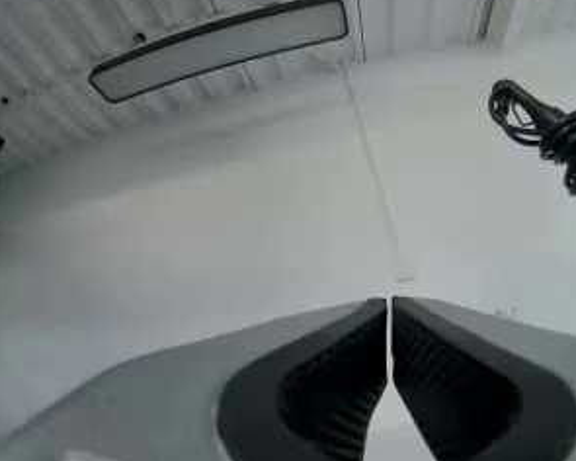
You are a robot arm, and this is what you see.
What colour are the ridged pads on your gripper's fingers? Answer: Black
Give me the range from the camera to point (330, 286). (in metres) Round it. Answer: 1.3 m
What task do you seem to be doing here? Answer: No clear task is visible, as the gripper is just pointing up towards the wall and ceiling.
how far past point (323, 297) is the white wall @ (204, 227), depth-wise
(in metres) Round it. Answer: 0.3 m
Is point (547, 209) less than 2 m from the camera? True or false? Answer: true
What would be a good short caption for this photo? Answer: Gripper facing a bare wall and ceiling
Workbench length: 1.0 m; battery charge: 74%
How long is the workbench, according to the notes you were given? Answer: The workbench is 1.0 m long.
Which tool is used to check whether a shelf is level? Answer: A spirit level
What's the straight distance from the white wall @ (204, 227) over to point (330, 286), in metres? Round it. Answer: 0.7 m
